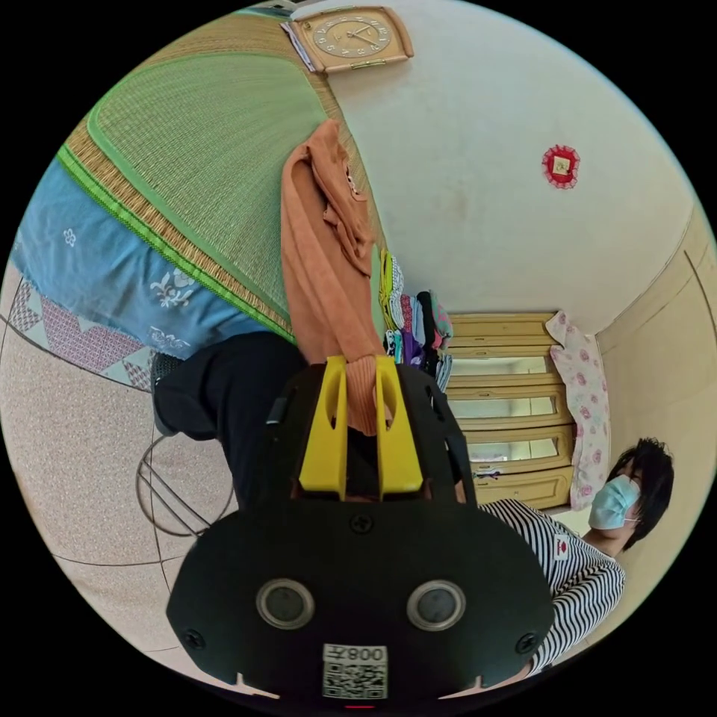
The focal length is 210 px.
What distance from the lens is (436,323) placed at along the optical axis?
58.03 inches

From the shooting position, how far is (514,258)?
3.871 ft

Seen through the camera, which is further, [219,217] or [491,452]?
[491,452]

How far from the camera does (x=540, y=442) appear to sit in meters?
1.42

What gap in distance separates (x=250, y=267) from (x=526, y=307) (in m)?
2.40

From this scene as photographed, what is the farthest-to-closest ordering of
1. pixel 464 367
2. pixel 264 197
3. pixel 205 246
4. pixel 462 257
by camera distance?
pixel 464 367
pixel 462 257
pixel 264 197
pixel 205 246

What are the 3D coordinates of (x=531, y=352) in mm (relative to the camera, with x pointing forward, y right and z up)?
(1628, 1650, 121)

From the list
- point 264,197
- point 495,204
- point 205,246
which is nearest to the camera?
point 205,246

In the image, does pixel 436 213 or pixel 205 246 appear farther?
pixel 436 213

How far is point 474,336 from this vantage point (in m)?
1.85

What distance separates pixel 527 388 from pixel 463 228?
58.84 inches

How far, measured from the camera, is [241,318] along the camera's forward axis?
0.26 meters

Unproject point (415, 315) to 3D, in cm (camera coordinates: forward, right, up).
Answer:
(150.0, 40.9, 36.4)

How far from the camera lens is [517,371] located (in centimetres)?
166.3

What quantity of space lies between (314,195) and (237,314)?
36.7cm

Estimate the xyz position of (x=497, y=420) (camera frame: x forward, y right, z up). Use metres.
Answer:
(1.601, 1.215, -0.493)

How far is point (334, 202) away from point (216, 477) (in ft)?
3.60

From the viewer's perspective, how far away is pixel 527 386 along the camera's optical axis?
1.58 m

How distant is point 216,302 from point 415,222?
1263 mm

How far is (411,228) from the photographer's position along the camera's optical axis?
112.3 centimetres

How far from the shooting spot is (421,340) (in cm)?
148.5

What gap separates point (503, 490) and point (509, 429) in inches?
21.27

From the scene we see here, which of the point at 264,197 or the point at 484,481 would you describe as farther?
the point at 484,481
